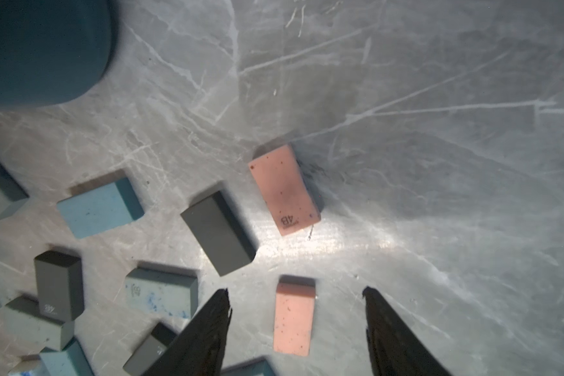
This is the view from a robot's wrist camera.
fingertip distance (the pink eraser @ (294,319)): 2.2 inches
